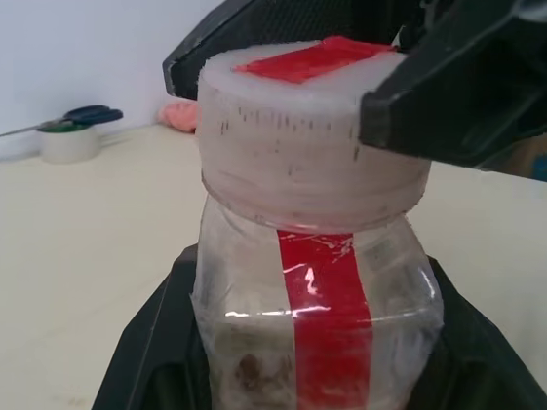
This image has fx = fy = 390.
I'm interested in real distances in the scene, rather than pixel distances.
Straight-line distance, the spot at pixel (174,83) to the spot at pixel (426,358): 3 inches.
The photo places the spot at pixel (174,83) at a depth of 3 inches.
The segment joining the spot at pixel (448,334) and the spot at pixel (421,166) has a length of 1 inch.
